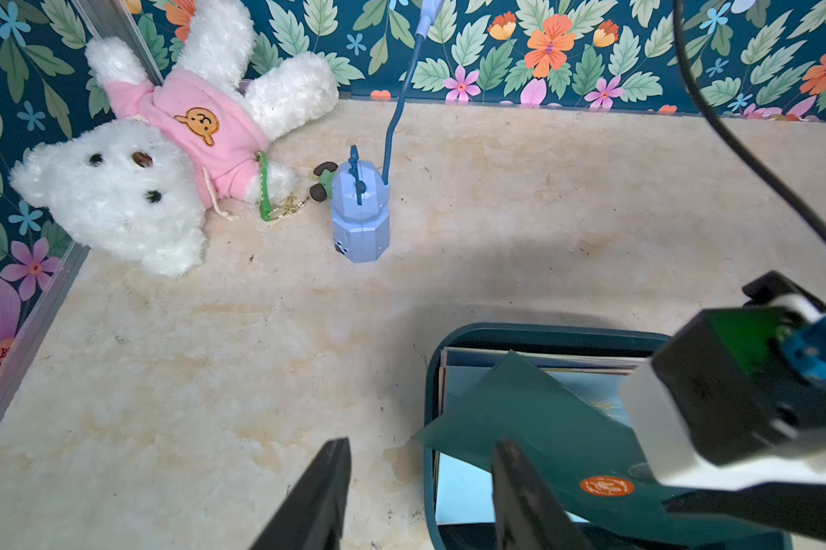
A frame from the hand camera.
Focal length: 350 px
What's the z-distance of the small keychain at 287,205 from the camera? [millimetres] A rough figure will do. Answer in a sentence.
Answer:
The depth is 416 mm.
Would lining up on the small keychain at 287,205 mean heading right?
Answer:
Nope.
